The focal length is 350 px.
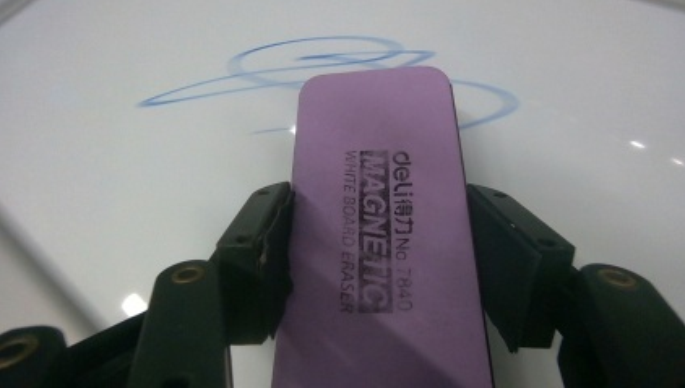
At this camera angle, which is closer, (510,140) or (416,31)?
(510,140)

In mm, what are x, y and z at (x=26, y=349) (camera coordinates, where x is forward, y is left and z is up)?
(51, 46, -23)

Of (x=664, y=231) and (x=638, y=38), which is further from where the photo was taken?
(x=638, y=38)

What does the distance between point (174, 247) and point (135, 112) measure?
0.075 meters

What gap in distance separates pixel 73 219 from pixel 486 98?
0.177m

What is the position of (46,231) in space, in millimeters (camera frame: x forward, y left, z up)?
(145, 123, -15)

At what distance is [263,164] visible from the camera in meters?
0.144

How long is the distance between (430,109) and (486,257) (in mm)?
40

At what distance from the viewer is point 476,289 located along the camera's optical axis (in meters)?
0.077

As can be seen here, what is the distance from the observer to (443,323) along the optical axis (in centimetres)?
7.5

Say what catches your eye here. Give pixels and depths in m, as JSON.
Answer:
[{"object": "blue scribble", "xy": [267, 67], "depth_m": 0.167}, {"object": "eraser", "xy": [380, 234], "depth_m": 0.083}]

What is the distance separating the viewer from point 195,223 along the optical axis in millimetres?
137

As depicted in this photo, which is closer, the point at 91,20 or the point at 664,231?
the point at 664,231

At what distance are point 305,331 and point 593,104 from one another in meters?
0.137

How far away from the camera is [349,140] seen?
9.3 centimetres

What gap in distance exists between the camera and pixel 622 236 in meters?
0.115

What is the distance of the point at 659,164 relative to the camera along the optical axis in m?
0.123

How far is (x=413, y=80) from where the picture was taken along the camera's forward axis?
0.098 meters
